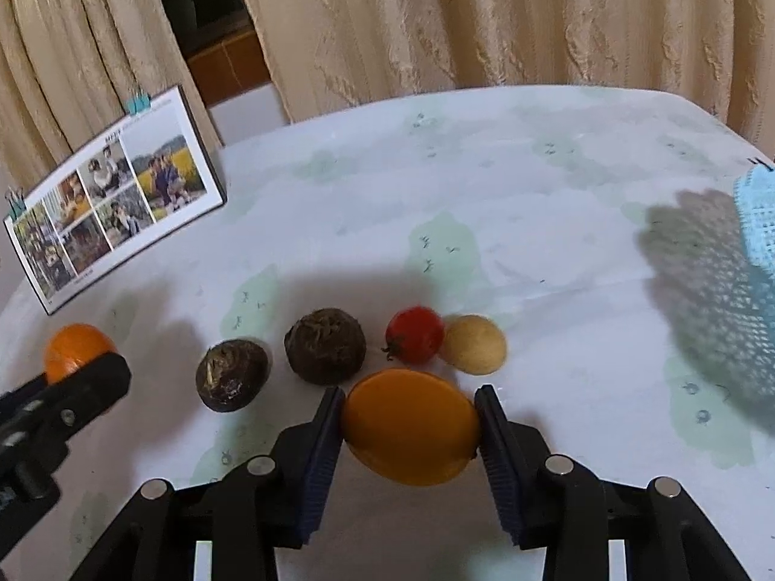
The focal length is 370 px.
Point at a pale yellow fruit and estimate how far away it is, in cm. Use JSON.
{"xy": [474, 343], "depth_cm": 14.6}
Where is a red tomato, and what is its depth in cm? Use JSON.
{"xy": [414, 333], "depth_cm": 15.7}
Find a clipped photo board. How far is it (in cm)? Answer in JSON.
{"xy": [114, 208], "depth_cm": 29.3}
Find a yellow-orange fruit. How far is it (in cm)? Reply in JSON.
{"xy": [411, 426], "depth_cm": 9.9}
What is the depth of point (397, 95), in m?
0.50
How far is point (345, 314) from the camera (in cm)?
17.8
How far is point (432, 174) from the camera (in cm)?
27.9
